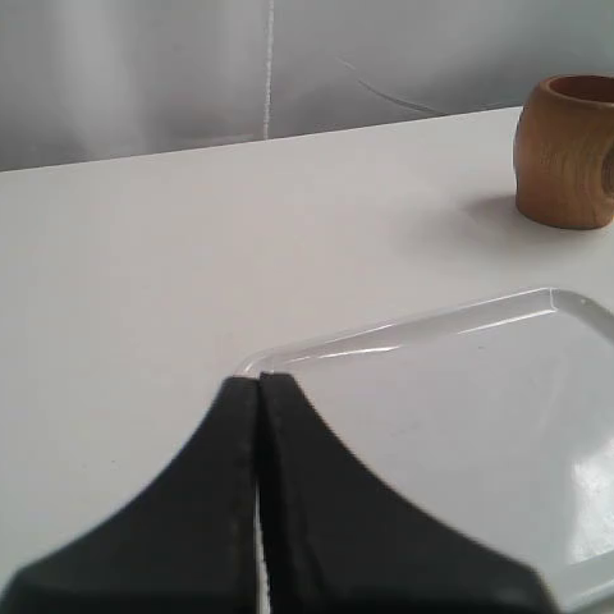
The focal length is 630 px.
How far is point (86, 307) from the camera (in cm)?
46.8
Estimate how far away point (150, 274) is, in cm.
48.7
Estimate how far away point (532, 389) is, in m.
0.348
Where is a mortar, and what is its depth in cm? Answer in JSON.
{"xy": [586, 150], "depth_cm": 44.3}
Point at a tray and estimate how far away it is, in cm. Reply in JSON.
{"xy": [509, 424], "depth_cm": 32.7}
